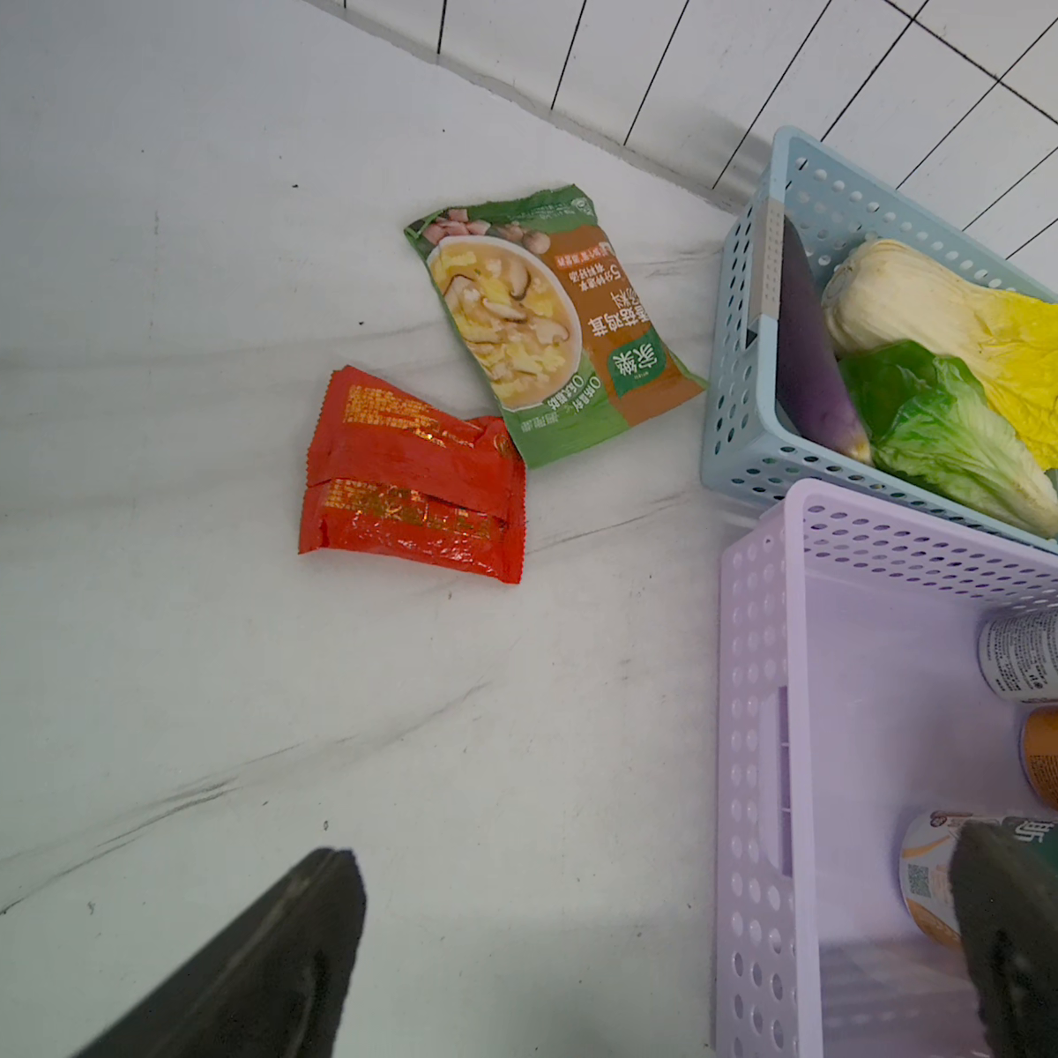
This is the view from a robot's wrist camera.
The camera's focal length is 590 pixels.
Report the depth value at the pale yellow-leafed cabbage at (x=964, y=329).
Estimated at 38.5 centimeters.

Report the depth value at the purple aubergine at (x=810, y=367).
Estimated at 34.6 centimeters.

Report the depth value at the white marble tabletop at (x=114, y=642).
Estimated at 22.3 centimeters.

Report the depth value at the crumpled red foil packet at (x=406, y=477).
Estimated at 26.0 centimeters.

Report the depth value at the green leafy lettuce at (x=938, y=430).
Estimated at 33.0 centimeters.

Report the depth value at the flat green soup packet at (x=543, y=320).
Estimated at 33.5 centimeters.

